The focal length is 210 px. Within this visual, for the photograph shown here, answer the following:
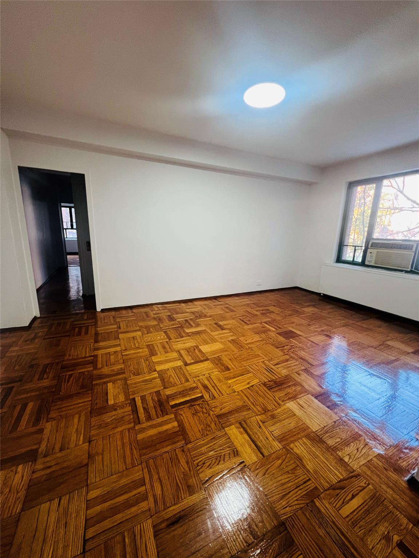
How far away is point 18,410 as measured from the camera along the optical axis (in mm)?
1446

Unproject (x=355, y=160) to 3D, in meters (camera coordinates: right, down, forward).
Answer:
(2.49, -2.03, 3.59)

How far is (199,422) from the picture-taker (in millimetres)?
1409

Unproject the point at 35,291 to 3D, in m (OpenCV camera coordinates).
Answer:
(-2.39, 0.18, 2.89)

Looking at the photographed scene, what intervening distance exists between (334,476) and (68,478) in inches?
54.2

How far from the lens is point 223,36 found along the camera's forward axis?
1379 millimetres

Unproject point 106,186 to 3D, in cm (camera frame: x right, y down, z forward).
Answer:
(-143, -128, 292)

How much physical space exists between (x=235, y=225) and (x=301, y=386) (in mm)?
2868

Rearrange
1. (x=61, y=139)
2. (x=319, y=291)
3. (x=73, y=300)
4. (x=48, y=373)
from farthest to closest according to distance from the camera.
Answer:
(x=319, y=291) > (x=73, y=300) > (x=61, y=139) > (x=48, y=373)

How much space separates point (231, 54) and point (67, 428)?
110 inches

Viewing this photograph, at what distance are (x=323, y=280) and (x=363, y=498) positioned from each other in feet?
12.0

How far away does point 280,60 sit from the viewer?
1.54 metres

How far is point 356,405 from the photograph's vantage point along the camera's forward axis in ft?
5.27

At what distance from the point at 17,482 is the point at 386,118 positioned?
4196 mm

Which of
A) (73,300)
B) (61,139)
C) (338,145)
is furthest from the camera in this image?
(73,300)

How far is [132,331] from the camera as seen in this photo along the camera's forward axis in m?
2.60

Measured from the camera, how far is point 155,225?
10.8ft

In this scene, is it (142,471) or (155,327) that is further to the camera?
(155,327)

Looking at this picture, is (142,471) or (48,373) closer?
(142,471)

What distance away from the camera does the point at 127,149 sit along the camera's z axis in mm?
2736

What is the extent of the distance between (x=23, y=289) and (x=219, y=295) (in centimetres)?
291

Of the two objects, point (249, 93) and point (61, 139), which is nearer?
point (249, 93)

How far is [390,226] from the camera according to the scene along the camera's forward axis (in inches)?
133
